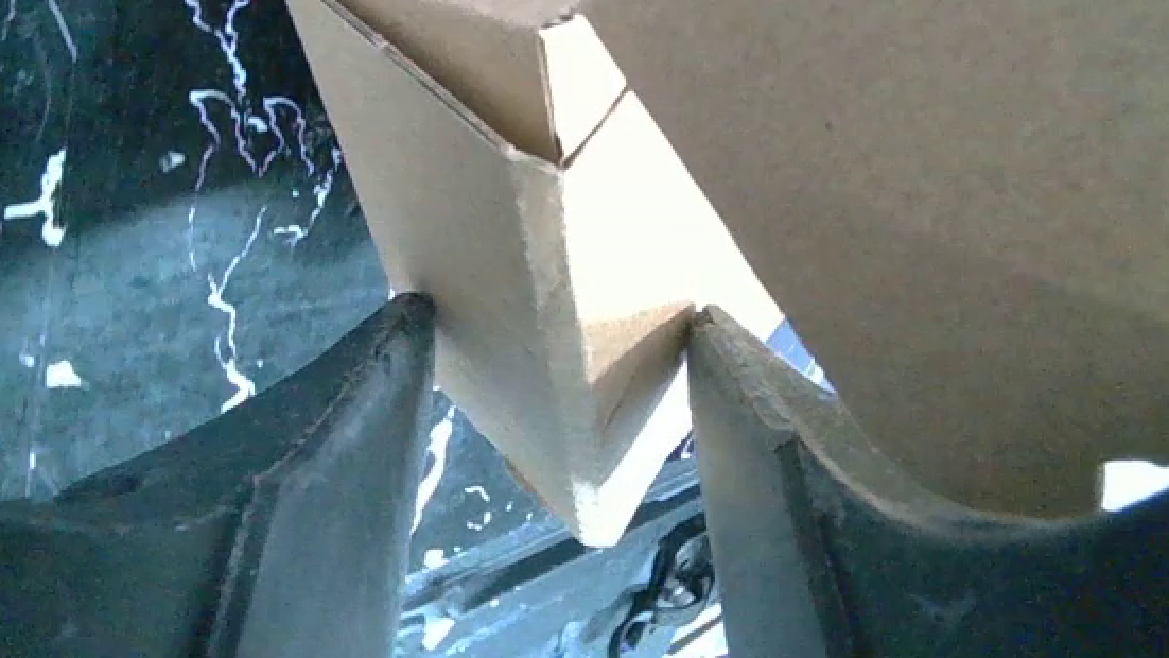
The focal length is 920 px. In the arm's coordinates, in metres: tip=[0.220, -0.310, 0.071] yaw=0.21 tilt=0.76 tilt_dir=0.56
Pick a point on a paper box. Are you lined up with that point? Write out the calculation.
Paper box: pixel (1053, 92)
Spot straight below the gripper: (556, 321)
Offset right in the picture ≈ -0.014 m, after correcting for the viewing angle (in raw pixels, the point is right of the landing spot)
Offset up in the picture ≈ 0.075 m
Picture right, in the arm's axes = (cos(yaw), sin(yaw)) = (cos(0.21), sin(0.21)) = (0.978, 0.208)
Picture up, in the arm's axes = (-sin(yaw), cos(yaw)) = (-0.208, 0.978)
Move = offset right · picture right + offset up · picture up = -0.014 · (0.978, 0.208) + 0.075 · (-0.208, 0.978) = (-0.029, 0.070) m
New position = tip + move = (0.220, -0.310) + (-0.029, 0.070) = (0.191, -0.240) m
Length of the move = √((-0.029)² + 0.070²) = 0.076 m
Lined up (within 0.02 m)? 0.076 ≥ 0.02, so no
